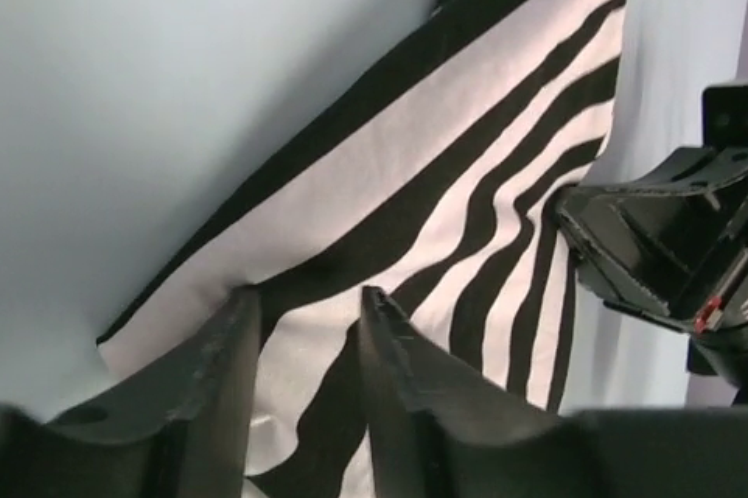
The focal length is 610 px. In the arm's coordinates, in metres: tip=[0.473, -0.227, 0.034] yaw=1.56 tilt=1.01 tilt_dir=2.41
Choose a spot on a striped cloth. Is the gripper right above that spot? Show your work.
Striped cloth: at (412, 192)
Spot straight below the gripper: (282, 287)
Offset right in the picture ~ 0.042 m
Offset up in the picture ~ 0.020 m
Picture right, in the arm's axes = (cos(yaw), sin(yaw)) = (cos(1.56), sin(1.56)) = (0.011, 1.000)
Picture up, in the arm's axes = (-sin(yaw), cos(yaw)) = (-1.000, 0.011)
Move = offset right * picture right + offset up * picture up = 0.042 * (0.011, 1.000) + 0.020 * (-1.000, 0.011) = (-0.020, 0.042) m
Target = tip + move = (0.473, -0.227) + (-0.020, 0.042) = (0.453, -0.185) m
Distance to move = sqrt((-0.020)**2 + 0.042**2) = 0.047 m
Lined up (within 0.02 m)? 0.047 >= 0.02, so no
